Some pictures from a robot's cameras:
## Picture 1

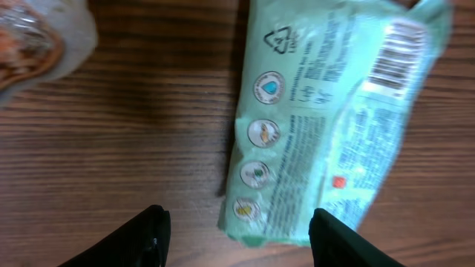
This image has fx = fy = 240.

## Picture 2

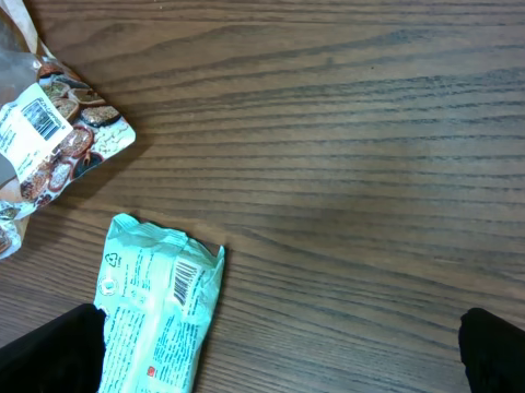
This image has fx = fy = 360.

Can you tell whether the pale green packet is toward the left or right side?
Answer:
left
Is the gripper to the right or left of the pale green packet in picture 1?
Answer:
left
